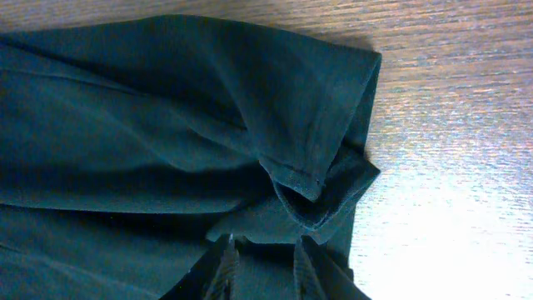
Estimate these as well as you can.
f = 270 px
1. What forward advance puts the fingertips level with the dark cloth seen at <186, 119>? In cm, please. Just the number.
8.8
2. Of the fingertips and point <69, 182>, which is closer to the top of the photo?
point <69, 182>
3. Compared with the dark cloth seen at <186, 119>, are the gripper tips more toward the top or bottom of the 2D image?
bottom
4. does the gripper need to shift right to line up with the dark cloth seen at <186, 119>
no
